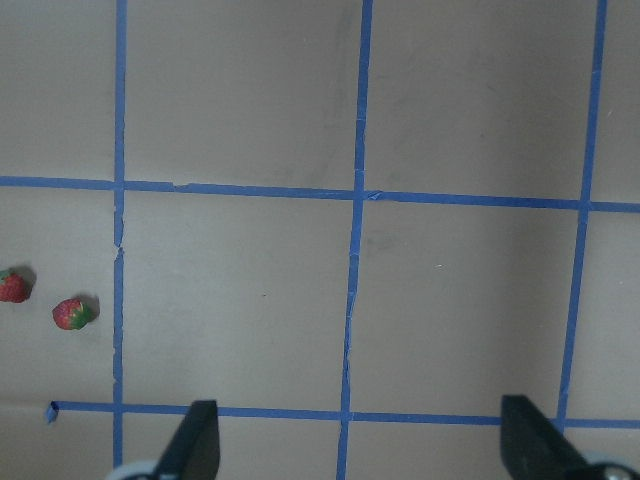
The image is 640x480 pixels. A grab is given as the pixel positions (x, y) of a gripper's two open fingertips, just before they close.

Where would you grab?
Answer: [[64, 289], [91, 334]]

